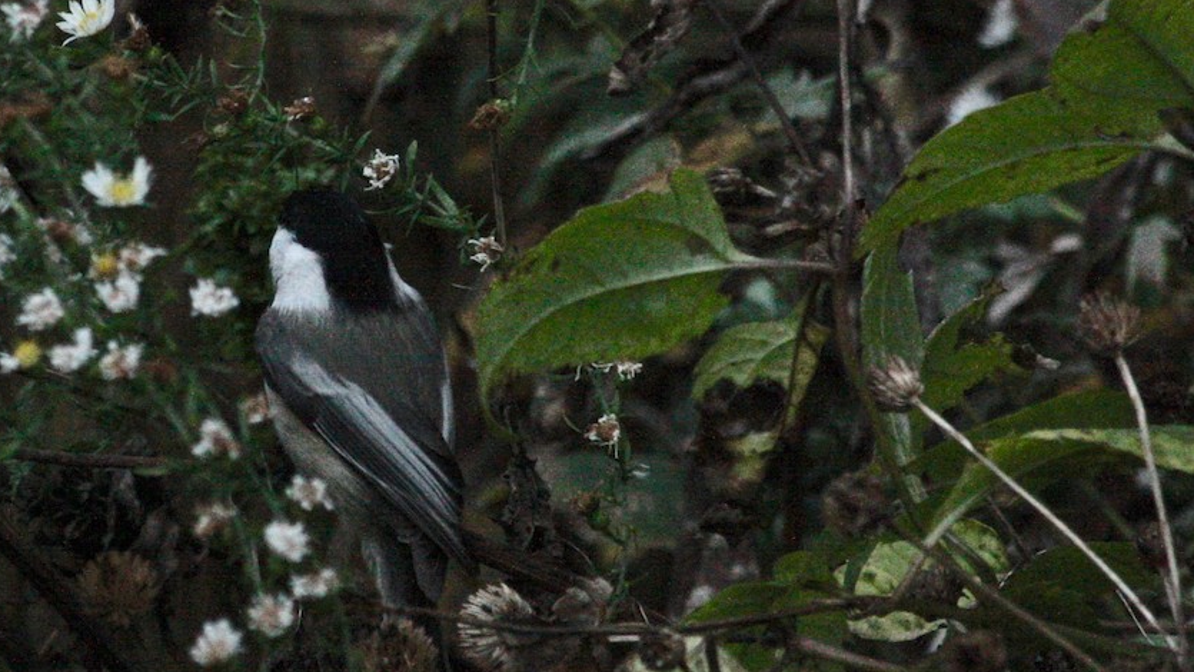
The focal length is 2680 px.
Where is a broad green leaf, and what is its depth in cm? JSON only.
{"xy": [609, 283], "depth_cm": 46.9}
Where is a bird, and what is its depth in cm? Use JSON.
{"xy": [372, 436], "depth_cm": 60.6}
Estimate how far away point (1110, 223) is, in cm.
64.4
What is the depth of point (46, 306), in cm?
42.4
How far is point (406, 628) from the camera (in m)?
0.44
